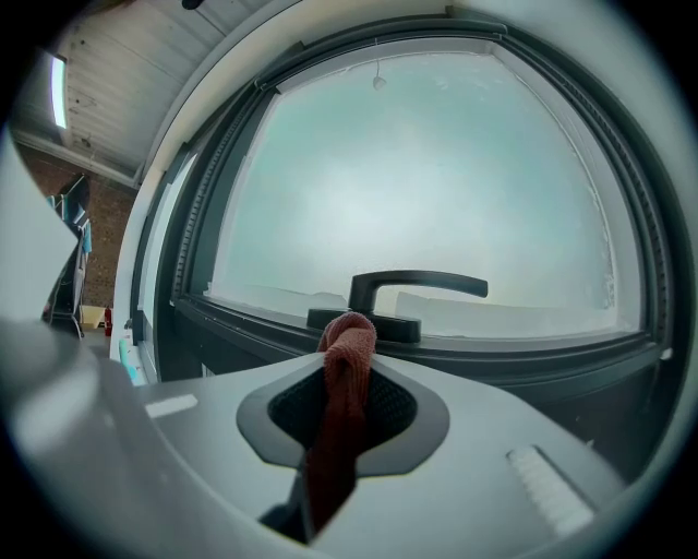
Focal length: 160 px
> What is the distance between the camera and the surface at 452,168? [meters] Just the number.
0.178
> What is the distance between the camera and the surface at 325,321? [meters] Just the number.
0.164
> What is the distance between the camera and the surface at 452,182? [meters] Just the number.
0.177
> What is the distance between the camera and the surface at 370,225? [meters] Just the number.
0.207
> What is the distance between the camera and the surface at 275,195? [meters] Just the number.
0.287
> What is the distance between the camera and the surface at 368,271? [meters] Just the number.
0.198
